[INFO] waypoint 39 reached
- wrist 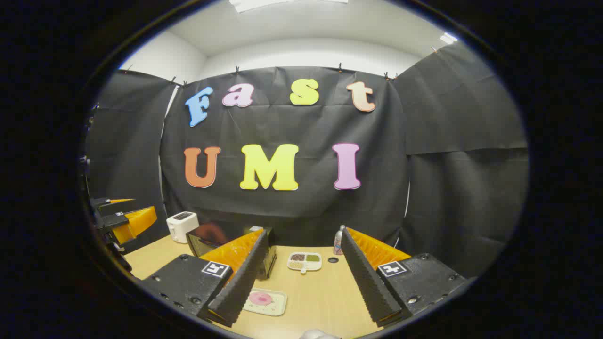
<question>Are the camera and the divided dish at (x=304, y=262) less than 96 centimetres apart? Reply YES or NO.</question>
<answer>YES</answer>
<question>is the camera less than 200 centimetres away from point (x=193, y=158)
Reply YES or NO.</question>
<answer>YES</answer>
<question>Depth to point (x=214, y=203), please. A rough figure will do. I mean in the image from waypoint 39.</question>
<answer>Depth: 85 centimetres.</answer>
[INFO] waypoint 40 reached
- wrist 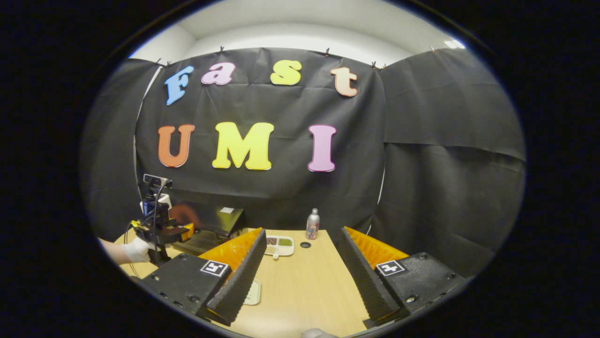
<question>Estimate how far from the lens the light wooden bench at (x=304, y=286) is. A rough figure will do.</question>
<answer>39 centimetres.</answer>
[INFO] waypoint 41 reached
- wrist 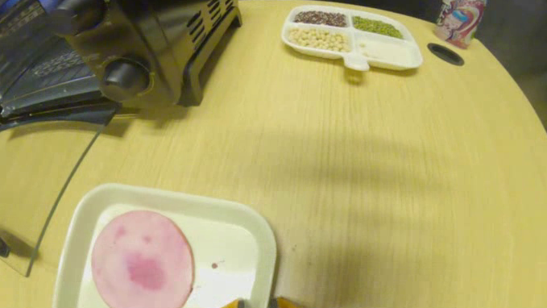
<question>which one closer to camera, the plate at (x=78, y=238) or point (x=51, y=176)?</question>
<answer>The plate at (x=78, y=238), by the look of it.</answer>
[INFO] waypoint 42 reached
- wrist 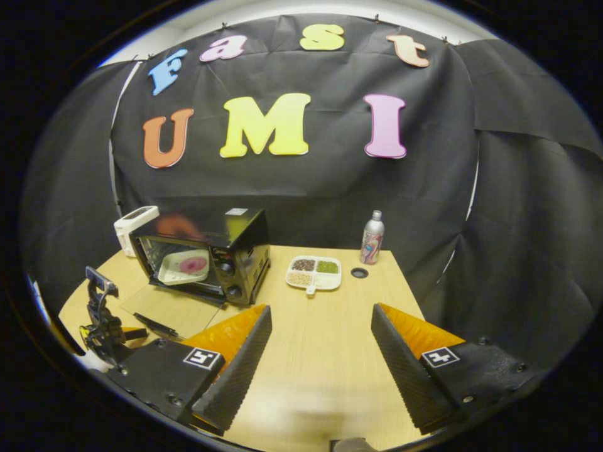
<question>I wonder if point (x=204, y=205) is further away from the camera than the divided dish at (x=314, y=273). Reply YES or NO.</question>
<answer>YES</answer>
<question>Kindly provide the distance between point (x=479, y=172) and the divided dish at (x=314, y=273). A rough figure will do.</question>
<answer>Close to 84 centimetres.</answer>
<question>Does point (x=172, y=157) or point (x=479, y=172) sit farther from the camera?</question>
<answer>I think point (x=172, y=157).</answer>
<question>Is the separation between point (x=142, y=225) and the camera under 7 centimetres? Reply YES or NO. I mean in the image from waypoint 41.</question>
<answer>NO</answer>
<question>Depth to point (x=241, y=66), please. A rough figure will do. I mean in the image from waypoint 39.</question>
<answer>The camera is 97 centimetres from point (x=241, y=66).</answer>
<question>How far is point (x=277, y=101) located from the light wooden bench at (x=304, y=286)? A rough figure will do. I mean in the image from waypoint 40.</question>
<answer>Roughly 107 centimetres in a straight line.</answer>
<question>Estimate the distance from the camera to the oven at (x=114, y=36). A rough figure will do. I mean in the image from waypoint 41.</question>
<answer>13 centimetres from the camera.</answer>
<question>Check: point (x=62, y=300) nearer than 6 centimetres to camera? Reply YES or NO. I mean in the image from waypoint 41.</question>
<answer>NO</answer>
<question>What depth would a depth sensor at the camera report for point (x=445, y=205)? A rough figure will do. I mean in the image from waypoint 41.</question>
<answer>The camera is 15 centimetres from point (x=445, y=205).</answer>
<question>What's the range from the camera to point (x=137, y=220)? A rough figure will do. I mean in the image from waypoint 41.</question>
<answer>16 centimetres from the camera.</answer>
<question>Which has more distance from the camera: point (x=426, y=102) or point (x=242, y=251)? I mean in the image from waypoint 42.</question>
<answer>Probably point (x=426, y=102).</answer>
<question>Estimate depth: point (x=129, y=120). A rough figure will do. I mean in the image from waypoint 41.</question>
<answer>Approximately 22 centimetres.</answer>
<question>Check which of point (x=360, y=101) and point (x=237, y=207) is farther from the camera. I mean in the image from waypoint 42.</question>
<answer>I'd go with point (x=237, y=207).</answer>
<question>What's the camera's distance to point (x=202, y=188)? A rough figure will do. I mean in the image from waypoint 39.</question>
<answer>It's about 86 centimetres away.</answer>
